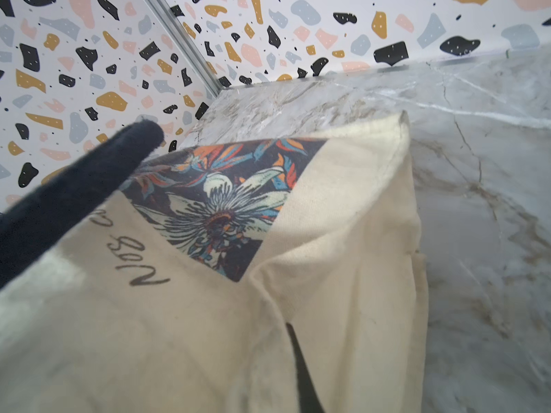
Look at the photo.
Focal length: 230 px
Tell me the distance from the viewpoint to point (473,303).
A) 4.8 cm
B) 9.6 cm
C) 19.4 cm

C

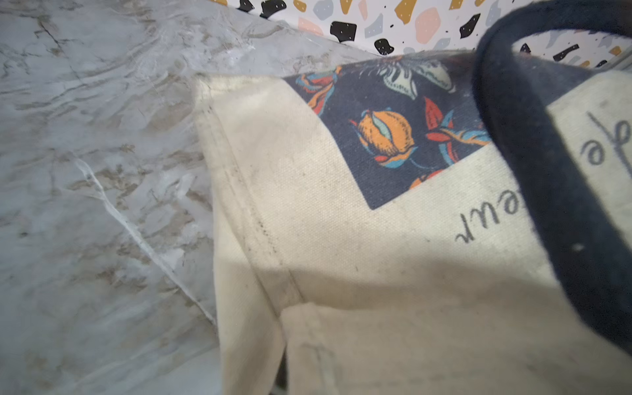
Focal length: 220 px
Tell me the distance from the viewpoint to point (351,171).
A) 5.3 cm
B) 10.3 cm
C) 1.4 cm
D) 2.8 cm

B

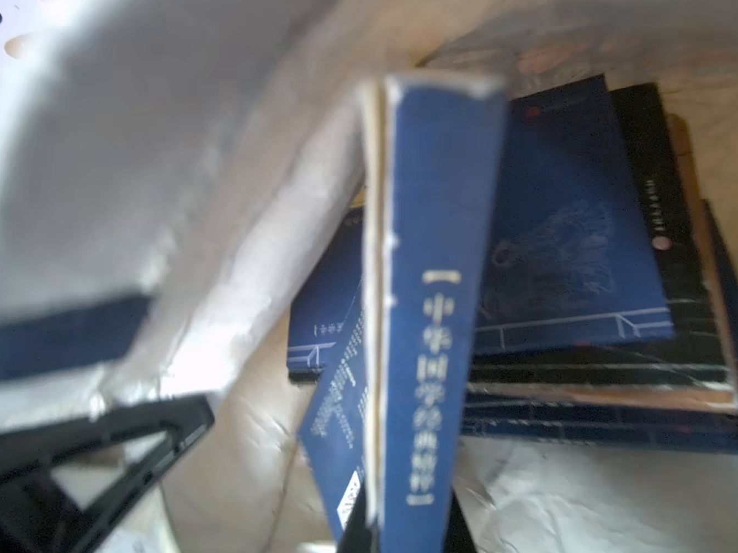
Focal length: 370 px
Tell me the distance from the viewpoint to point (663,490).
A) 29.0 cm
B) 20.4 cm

B

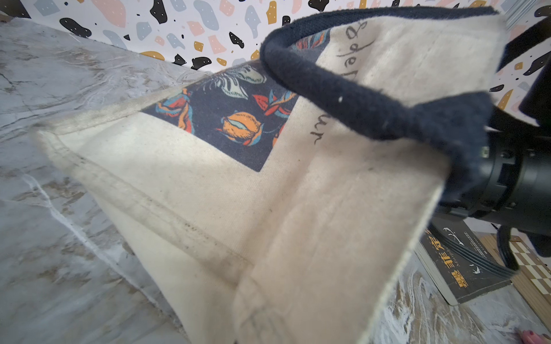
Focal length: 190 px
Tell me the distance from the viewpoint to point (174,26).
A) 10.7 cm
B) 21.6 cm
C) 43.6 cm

C

